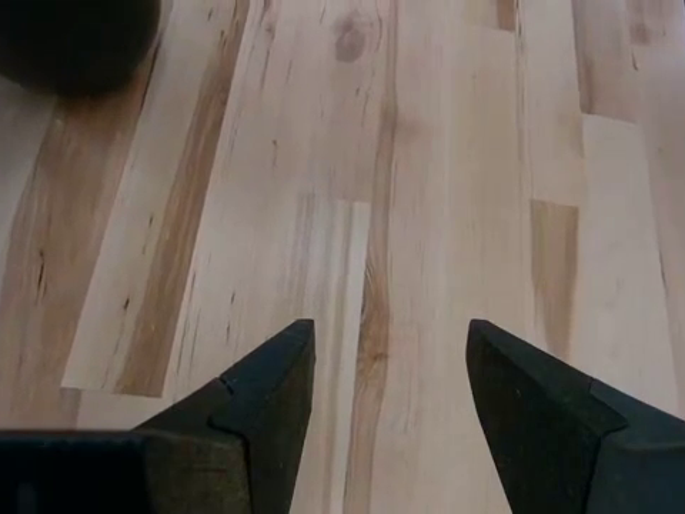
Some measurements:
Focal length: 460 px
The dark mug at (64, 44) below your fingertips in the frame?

No.

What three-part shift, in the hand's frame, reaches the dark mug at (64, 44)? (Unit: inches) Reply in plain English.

Expressed in the hand's own frame, the displacement to the dark mug at (64, 44) is 5.6 inches left, 3.0 inches up and 5.2 inches forward.

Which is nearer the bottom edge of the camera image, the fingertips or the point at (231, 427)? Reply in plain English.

The point at (231, 427) is closer to the bottom edge than the fingertips.

